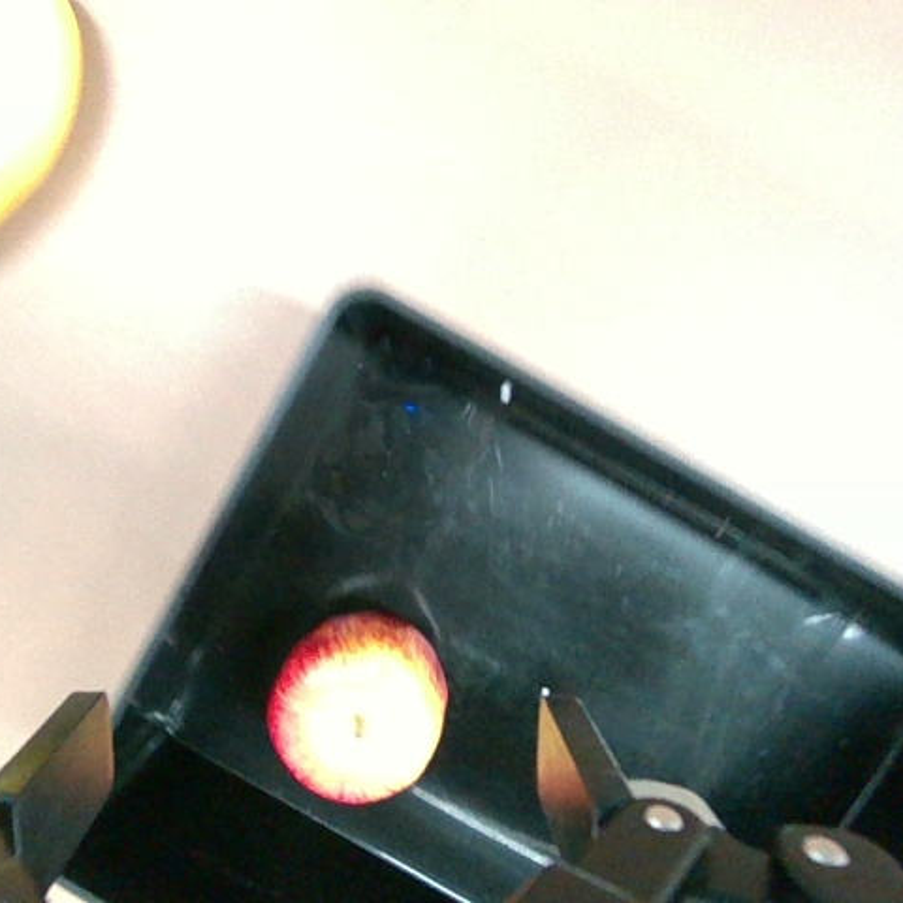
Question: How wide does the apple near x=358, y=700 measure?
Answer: Approx. 0.066 m.

